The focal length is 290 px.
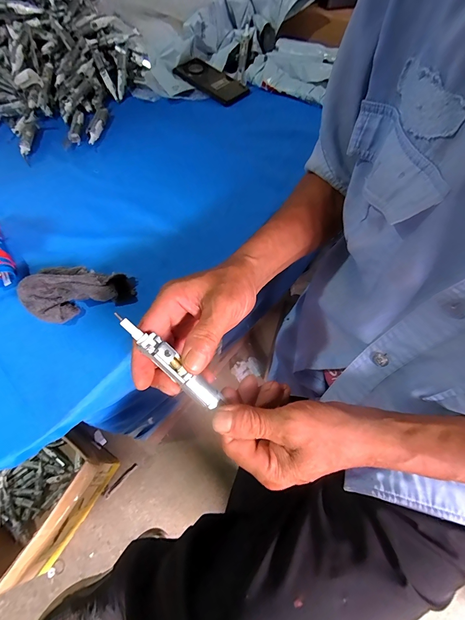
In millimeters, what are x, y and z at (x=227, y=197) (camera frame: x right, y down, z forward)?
(-8, -180, 465)

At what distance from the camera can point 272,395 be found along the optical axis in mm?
269

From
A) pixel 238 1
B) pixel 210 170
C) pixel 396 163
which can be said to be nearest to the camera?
pixel 396 163

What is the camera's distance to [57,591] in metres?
0.714

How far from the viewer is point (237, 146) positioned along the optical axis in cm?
52.6

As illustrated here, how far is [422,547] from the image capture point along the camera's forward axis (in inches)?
10.43

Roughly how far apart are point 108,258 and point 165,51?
523 mm

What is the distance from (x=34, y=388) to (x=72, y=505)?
1.692ft

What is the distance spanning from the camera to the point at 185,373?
0.241 meters

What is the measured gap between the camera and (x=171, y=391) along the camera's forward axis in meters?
0.246

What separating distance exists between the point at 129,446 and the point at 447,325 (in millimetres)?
880

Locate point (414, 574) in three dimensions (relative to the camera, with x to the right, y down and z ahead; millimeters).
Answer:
(161, 233, 257)

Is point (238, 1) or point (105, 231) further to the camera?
point (238, 1)

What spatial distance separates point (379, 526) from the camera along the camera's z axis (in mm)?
277

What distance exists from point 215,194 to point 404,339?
346 mm

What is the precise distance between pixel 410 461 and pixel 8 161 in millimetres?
716

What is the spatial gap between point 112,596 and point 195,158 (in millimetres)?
760

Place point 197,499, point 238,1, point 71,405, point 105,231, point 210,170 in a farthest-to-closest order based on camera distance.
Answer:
point 197,499 > point 238,1 > point 210,170 > point 105,231 > point 71,405

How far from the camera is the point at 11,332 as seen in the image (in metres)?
0.356

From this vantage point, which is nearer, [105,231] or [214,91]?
[105,231]

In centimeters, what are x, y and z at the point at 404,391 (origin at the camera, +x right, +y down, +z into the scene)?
(16.6, 7.9, 28.2)

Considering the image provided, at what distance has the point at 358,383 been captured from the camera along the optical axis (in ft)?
1.022

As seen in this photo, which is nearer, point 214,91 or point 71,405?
point 71,405
